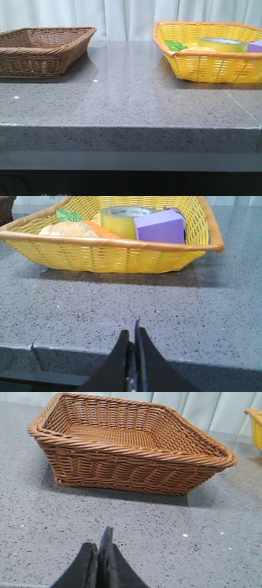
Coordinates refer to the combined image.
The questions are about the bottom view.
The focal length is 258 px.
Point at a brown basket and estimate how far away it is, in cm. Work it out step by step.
Position in the image: (127, 447)
Edge pixels: (30, 436), (235, 454)
Size in pixels = √((235 − 30)² + (454 − 436)²) = 206 px
Physical size ≈ 23.4 cm
Distance from the camera = focal length × physical size / size in pixels = 258 × 23.4 / 206 = 29.3 cm
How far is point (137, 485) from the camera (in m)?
0.317
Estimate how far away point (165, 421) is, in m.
0.520
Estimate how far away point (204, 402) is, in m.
0.740
